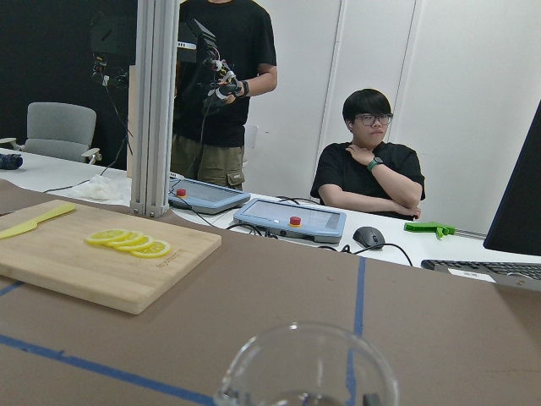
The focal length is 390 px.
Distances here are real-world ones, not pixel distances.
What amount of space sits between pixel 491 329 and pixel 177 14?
26.21 inches

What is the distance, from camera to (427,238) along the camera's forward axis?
1.154 meters

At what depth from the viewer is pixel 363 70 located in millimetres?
2381

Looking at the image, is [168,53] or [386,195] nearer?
[168,53]

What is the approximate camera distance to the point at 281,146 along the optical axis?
2.604 meters

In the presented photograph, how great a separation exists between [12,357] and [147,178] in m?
0.404

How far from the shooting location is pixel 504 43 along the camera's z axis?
2.192 meters

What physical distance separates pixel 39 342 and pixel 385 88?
2.356 m

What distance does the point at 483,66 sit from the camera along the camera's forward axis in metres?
2.242

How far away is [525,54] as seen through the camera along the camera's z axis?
217.9 cm

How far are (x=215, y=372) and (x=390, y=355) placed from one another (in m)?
0.187

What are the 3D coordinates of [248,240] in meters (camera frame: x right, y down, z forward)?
(-0.041, 0.068, 0.680)

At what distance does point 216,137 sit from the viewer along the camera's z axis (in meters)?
1.702

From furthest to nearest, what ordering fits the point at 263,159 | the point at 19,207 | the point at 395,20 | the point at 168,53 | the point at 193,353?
1. the point at 263,159
2. the point at 395,20
3. the point at 19,207
4. the point at 168,53
5. the point at 193,353

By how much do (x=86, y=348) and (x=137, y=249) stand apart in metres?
0.183

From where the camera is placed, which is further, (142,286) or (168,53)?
(168,53)

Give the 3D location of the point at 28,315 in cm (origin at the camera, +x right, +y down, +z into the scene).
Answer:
(-25.3, 11.9, 40.5)

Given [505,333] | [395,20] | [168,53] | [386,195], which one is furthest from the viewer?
[395,20]

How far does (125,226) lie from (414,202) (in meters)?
1.238

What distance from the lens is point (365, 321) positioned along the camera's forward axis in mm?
474

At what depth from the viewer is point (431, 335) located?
0.462m

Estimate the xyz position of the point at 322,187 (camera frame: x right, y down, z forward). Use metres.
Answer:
(0.217, -0.061, 1.664)

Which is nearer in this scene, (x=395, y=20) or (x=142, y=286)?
(x=142, y=286)
